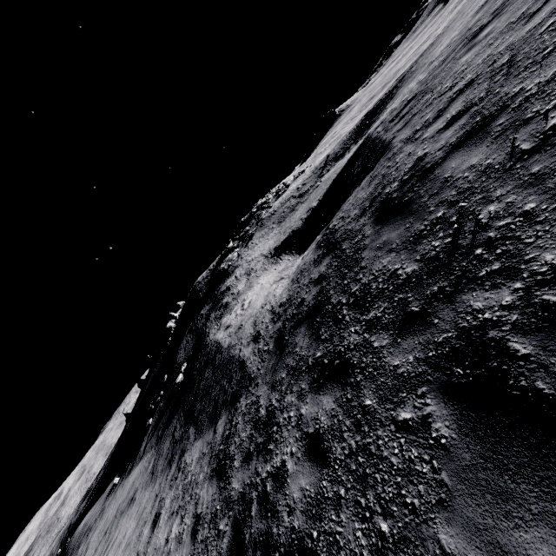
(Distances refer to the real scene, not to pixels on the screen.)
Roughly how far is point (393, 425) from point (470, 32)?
10758 mm

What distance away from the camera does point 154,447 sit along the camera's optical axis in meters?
17.2

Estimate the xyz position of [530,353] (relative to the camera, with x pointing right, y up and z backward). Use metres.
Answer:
(1.76, -0.52, -1.93)

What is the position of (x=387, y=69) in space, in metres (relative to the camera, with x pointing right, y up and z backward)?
(22.42, 42.45, -56.72)

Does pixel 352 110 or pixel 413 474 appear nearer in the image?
pixel 413 474

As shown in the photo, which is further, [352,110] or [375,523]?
[352,110]

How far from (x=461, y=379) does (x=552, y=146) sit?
7.90 ft

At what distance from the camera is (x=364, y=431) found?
9.70 feet

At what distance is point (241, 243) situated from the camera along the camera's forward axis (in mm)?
33875

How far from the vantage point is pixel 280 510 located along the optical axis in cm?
351

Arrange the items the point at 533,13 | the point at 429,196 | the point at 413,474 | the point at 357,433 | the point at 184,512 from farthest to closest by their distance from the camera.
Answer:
1. the point at 184,512
2. the point at 533,13
3. the point at 429,196
4. the point at 357,433
5. the point at 413,474

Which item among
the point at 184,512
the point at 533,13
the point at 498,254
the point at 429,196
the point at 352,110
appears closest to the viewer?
the point at 498,254

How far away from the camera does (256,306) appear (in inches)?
508

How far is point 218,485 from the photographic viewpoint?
5.76m

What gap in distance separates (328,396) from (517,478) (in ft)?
7.89

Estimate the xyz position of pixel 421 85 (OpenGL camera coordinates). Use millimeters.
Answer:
(4610, 6170, -8914)

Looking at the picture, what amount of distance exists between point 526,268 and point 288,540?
3.65 m

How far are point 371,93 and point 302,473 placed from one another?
54.7 m

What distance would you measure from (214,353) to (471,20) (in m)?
16.6

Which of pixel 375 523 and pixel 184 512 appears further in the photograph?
pixel 184 512

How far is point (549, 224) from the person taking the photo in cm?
229

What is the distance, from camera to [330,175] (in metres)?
19.8

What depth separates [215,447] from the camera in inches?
287
